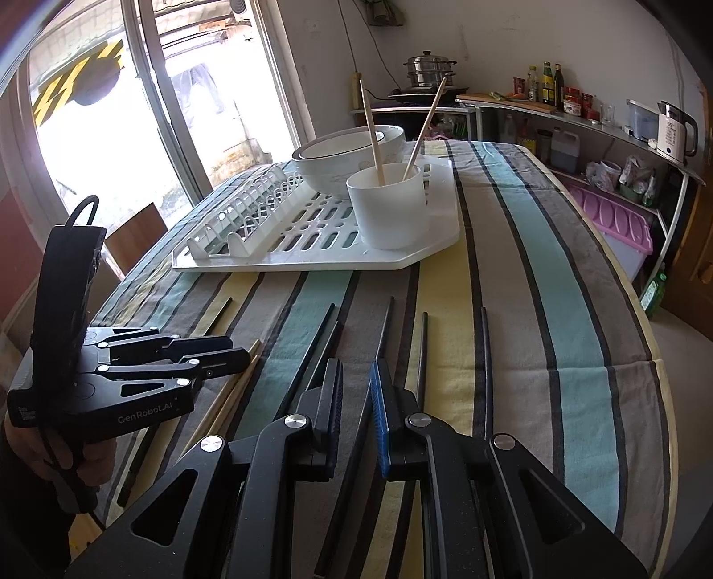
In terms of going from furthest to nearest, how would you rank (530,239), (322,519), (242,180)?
(242,180), (530,239), (322,519)

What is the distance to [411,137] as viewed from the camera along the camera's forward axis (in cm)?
133.8

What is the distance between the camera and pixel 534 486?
4.8 centimetres

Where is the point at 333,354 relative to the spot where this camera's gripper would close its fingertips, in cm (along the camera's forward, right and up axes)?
(6.2, -1.6, -0.3)

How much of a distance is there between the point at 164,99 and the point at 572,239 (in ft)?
4.690

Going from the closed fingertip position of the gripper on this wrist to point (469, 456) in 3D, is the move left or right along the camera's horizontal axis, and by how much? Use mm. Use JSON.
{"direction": "right", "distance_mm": 33}

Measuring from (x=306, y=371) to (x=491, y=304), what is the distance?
146 millimetres

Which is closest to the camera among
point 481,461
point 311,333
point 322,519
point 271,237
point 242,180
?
point 481,461

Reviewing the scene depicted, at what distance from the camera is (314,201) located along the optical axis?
1.226 feet

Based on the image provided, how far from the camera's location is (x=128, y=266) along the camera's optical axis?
2.944ft

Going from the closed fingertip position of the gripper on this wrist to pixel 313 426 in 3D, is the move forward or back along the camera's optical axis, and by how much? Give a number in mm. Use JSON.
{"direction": "back", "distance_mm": 51}

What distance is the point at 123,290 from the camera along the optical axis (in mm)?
362

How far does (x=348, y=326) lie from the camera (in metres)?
0.207

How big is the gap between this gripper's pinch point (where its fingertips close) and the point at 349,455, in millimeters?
54

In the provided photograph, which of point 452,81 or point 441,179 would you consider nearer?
point 441,179

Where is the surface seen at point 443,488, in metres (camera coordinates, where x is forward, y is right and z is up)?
(0.051, 0.021, -0.045)

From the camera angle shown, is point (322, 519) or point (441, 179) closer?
point (322, 519)

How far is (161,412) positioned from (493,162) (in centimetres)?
52.7

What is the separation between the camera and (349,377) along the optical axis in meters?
0.177

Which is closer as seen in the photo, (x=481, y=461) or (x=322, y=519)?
(x=481, y=461)

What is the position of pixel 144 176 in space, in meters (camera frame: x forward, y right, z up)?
(0.889, -0.962, 0.562)

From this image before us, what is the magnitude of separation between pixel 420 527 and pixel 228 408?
5.84 inches

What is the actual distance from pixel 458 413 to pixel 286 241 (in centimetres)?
25.2

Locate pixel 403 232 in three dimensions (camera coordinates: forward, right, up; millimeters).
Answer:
(230, 42, 57)

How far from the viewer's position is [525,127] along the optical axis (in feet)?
3.310

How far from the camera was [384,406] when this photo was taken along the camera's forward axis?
0.088 m
